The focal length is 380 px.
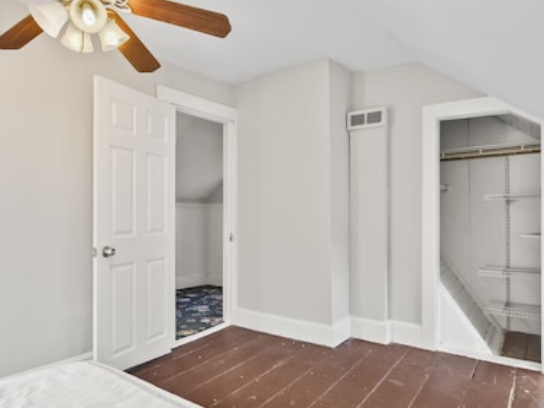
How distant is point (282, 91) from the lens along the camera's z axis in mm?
3589

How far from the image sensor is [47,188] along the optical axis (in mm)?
2518

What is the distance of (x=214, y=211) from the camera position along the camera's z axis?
6006 millimetres

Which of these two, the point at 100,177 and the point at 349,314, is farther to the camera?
the point at 349,314

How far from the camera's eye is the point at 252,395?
7.63 ft

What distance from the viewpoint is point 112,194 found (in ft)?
8.87

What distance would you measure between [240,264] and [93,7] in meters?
2.60

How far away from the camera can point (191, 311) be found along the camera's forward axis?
14.2ft

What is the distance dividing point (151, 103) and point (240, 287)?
1.92 meters

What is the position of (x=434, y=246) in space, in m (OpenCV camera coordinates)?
(1.34, 0.36, 3.15)

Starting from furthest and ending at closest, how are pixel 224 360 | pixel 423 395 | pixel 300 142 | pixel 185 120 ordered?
1. pixel 185 120
2. pixel 300 142
3. pixel 224 360
4. pixel 423 395

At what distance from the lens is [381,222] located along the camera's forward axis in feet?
11.2

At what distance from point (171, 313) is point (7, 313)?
117 cm

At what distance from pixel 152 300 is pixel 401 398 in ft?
6.29

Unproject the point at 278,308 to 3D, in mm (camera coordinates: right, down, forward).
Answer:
(57, 993, 3536)

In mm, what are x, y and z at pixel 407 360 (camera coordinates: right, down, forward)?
(1038, 1214, 2892)

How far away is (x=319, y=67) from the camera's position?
3.38 metres

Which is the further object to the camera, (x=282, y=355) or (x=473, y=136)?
(x=473, y=136)

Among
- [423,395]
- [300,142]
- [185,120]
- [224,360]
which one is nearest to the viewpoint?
[423,395]

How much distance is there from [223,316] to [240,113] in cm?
211

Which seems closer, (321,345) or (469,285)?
(321,345)

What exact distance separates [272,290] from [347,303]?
707 millimetres

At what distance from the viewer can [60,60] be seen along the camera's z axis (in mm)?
2614
